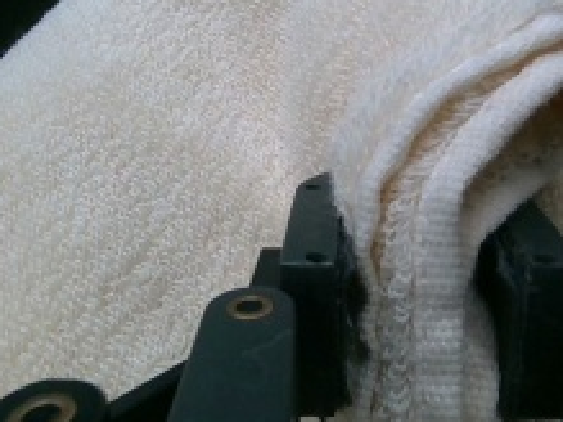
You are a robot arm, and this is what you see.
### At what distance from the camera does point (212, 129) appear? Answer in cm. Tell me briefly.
10.7 cm from the camera.

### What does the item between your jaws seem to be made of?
It seems to be made of soft, looped terry fabric.

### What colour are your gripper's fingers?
They are black or very dark.

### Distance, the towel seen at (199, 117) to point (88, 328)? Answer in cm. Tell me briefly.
Somewhere around 4.2 cm.

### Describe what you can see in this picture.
Your dark gripper jaws are on either side of a folded edge of a cream towel-like cloth, with the rest of the cloth spread out behind.

